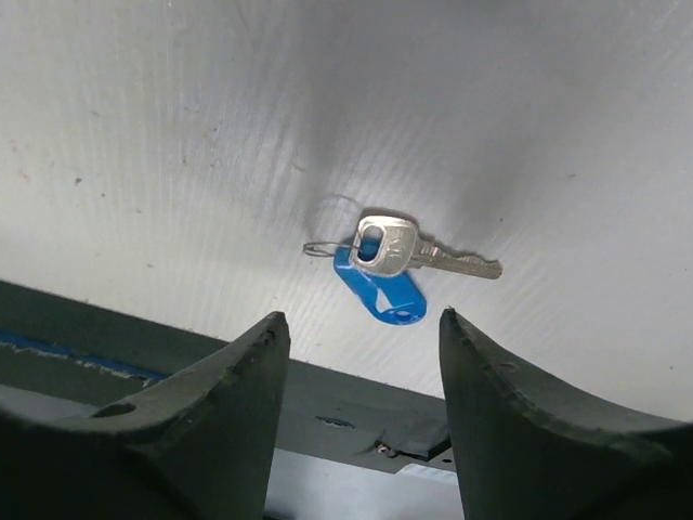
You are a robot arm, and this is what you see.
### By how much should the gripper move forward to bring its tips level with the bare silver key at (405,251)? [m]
0.022

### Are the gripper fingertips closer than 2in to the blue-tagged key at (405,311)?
Yes.

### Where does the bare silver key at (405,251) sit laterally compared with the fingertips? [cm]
1.4 right

